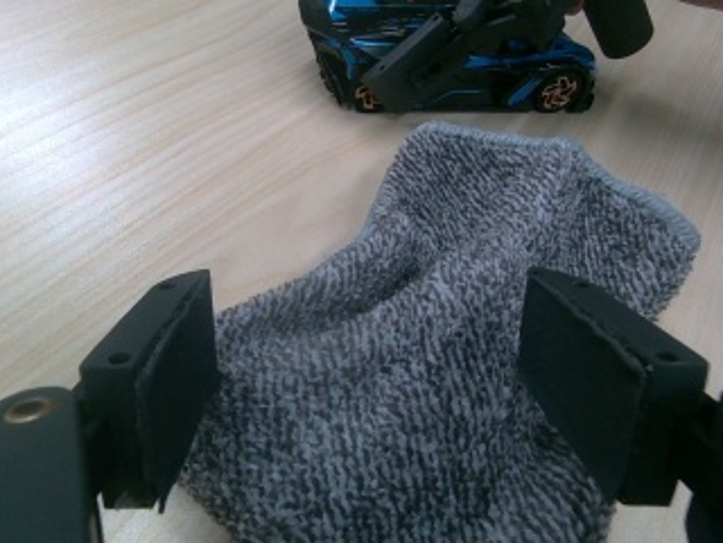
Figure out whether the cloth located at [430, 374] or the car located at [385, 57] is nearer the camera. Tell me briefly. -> The cloth is the nearer one.
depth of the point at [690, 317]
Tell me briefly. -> Maybe 17.9 centimeters.
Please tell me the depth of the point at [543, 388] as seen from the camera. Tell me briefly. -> I'd estimate 9.0 centimeters.
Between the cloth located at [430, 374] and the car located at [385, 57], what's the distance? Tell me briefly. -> Somewhere around 15.6 centimeters.
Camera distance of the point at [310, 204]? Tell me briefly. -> Somewhere near 18.7 centimeters.
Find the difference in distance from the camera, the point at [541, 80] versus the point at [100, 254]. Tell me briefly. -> It's 7.6 centimeters farther away.
